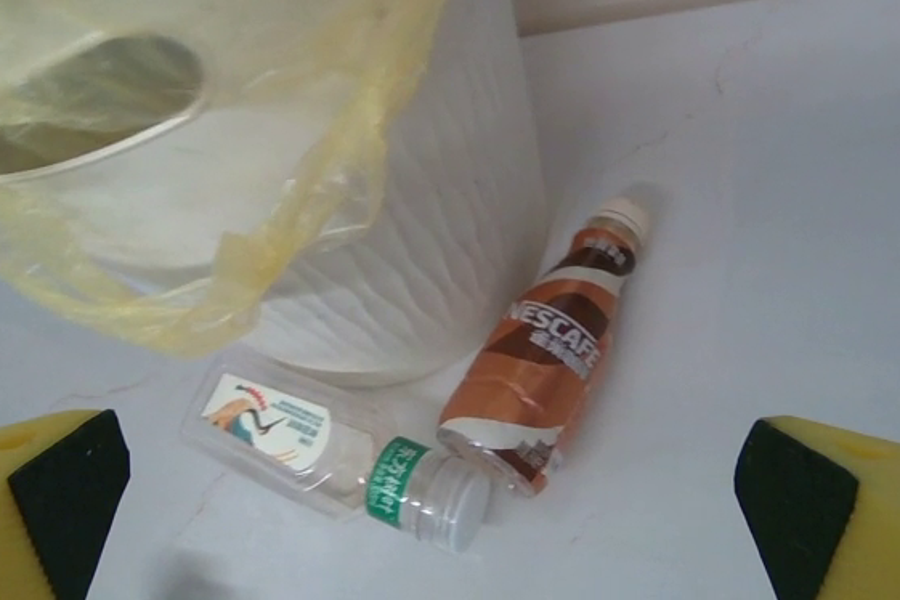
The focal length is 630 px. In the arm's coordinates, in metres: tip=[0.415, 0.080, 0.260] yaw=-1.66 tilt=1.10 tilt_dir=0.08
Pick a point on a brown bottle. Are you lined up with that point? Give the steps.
Brown bottle: at (547, 355)
Going straight down, the gripper lands at: (595, 580)
Gap right in the image ≈ -0.004 m
Gap up in the image ≈ 0.088 m
Image right, in the arm's axes = (cos(yaw), sin(yaw)) = (cos(-1.66), sin(-1.66)) = (-0.089, -0.996)
Image up, in the arm's axes = (-sin(yaw), cos(yaw)) = (0.996, -0.089)
Move = gap right * image right + gap up * image up = -0.004 * (-0.089, -0.996) + 0.088 * (0.996, -0.089) = (0.088, -0.004) m
New position = tip + move = (0.415, 0.080) + (0.088, -0.004) = (0.503, 0.076) m
Distance to move = sqrt(0.088^2 + (-0.004)^2) = 0.088 m
Lined up (within 0.02 m)? 0.088 >= 0.02, so no
